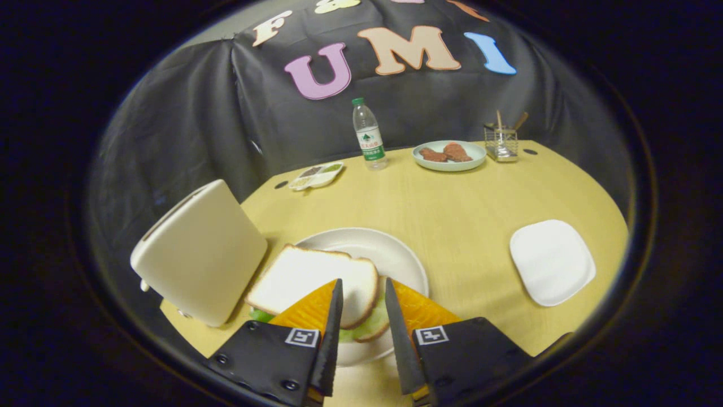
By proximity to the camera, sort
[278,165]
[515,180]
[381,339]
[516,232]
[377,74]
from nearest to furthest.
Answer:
[381,339], [516,232], [515,180], [377,74], [278,165]

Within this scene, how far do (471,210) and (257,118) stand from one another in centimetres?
104.5

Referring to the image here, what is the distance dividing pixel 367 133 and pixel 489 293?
48.3cm

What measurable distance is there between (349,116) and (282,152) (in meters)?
0.43

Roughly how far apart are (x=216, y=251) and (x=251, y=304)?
96 mm

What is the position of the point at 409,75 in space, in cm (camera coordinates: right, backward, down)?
(18.0, -55.7, -64.9)

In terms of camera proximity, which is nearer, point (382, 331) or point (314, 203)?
point (382, 331)

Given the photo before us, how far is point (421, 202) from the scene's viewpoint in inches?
13.27

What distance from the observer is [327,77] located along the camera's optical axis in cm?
62.4

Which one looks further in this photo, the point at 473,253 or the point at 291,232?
the point at 291,232

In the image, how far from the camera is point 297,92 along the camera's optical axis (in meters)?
0.69

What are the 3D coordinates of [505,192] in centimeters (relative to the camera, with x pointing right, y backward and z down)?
(27.7, -29.2, -4.2)

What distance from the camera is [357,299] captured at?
0.16 meters

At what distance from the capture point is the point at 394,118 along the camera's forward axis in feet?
2.34

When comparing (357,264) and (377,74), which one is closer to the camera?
(357,264)

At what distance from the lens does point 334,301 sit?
108mm

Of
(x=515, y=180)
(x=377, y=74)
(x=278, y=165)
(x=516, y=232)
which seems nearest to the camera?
(x=516, y=232)

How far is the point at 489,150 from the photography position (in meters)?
0.43

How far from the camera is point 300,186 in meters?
0.52

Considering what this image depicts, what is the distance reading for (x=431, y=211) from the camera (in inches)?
12.11

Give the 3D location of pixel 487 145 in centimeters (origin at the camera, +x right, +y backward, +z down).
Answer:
(36.5, -43.7, -22.5)

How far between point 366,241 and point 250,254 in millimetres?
194

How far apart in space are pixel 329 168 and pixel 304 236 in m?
0.35
